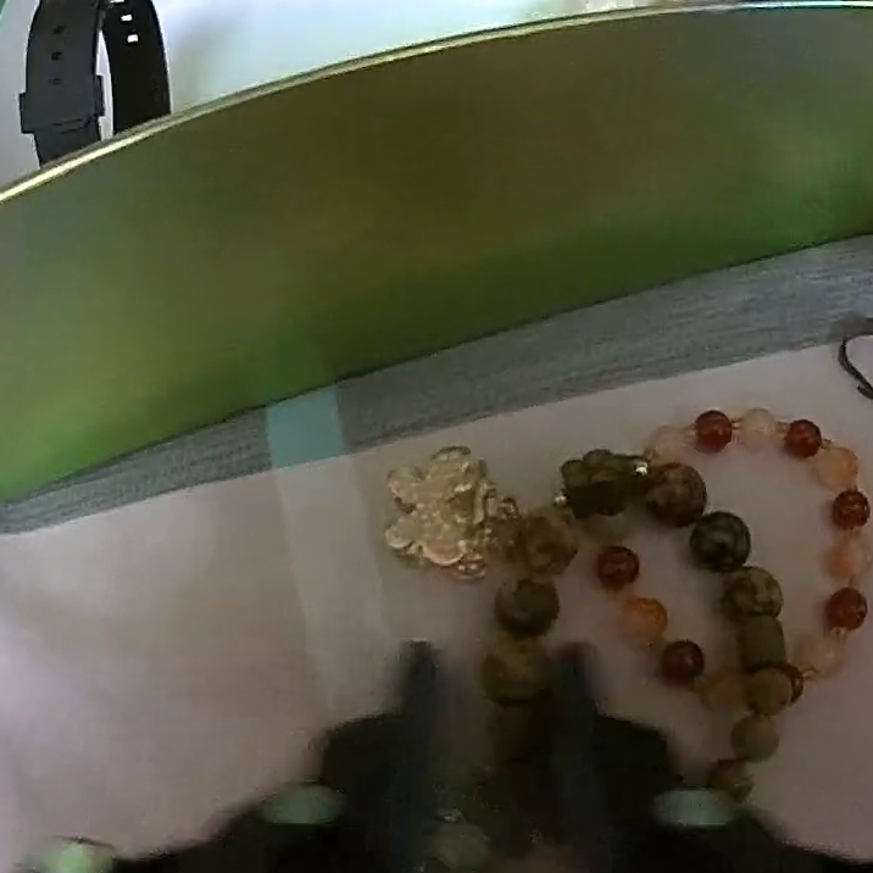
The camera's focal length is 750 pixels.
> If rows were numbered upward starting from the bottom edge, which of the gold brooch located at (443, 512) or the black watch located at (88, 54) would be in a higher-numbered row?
The black watch
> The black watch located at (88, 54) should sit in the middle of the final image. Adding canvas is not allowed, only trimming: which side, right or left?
Right
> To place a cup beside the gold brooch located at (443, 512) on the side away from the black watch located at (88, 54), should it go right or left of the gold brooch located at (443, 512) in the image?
Right
